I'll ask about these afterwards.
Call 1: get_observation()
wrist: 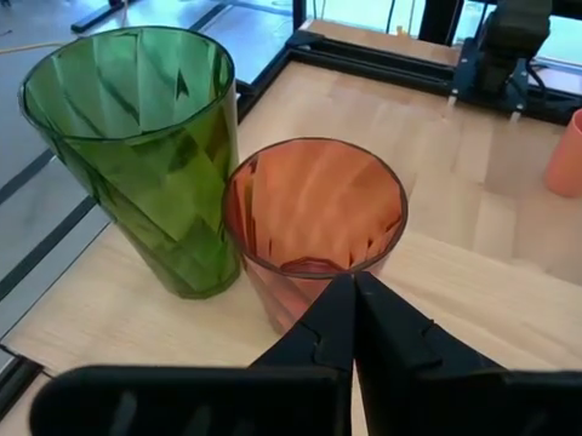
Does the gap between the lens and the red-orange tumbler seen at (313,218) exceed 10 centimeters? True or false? true
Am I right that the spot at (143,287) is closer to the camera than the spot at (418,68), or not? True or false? true
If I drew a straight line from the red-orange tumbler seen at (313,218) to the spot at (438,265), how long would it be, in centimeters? 12.0 centimeters
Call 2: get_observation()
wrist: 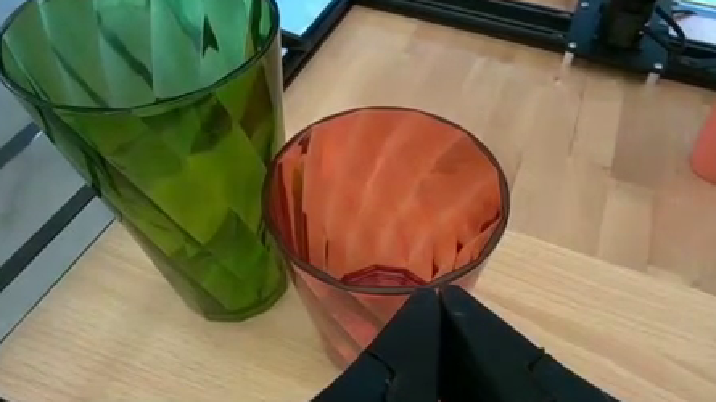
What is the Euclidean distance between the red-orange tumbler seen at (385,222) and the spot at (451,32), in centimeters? 54.4 centimeters
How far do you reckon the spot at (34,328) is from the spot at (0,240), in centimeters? 149.9 centimeters
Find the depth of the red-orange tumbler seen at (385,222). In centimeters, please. 24.6 centimeters
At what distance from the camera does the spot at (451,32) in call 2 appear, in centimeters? 71.9 centimeters
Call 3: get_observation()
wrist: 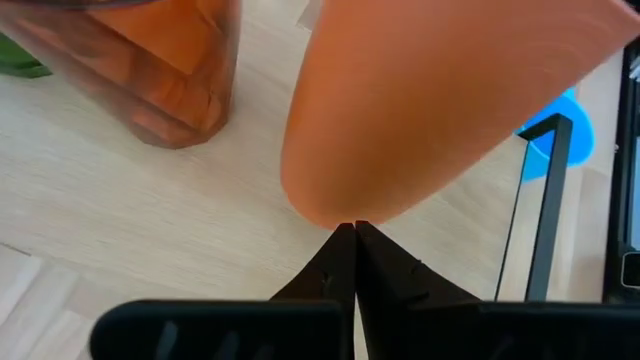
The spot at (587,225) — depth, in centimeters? 40.7 centimeters
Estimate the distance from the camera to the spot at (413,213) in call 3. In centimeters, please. 20.2 centimeters
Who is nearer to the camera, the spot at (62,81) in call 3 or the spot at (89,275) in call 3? the spot at (89,275) in call 3
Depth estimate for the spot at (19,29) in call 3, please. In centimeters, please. 8.5 centimeters
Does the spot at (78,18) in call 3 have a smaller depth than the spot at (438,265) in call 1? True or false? true
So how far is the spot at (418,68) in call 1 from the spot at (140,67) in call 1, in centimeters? 64.3 centimeters
